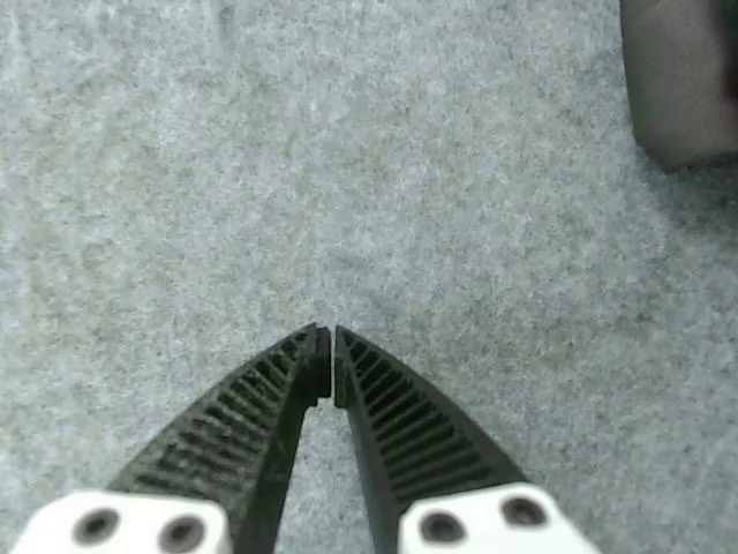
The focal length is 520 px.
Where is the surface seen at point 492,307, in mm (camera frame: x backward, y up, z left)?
(-137, -10, -34)

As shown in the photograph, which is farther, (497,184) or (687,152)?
(497,184)

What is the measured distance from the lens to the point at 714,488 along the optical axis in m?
0.132

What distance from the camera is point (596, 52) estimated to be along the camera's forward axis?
14.2 cm

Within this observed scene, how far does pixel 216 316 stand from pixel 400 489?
76 mm

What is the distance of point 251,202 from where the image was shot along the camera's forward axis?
14.2 centimetres

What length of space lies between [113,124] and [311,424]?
0.321 ft

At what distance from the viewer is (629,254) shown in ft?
0.450

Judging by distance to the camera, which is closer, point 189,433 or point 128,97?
point 189,433

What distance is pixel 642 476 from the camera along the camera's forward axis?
133 mm

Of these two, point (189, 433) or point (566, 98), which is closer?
point (189, 433)

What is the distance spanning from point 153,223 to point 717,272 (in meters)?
0.149

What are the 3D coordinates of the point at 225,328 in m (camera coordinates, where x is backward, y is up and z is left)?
(-0.139, -0.015, 0.037)

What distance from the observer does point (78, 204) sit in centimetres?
14.4

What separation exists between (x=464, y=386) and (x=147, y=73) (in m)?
0.121

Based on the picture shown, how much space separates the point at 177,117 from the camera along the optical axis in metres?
0.144

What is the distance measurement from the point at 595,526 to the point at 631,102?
10.8cm

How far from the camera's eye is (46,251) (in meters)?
0.143

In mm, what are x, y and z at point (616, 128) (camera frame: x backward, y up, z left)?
(-140, 38, -67)

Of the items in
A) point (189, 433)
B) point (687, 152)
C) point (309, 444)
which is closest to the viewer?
point (189, 433)

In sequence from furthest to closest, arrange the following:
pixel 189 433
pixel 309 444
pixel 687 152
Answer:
pixel 309 444, pixel 687 152, pixel 189 433

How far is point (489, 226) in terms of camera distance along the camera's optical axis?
0.139m
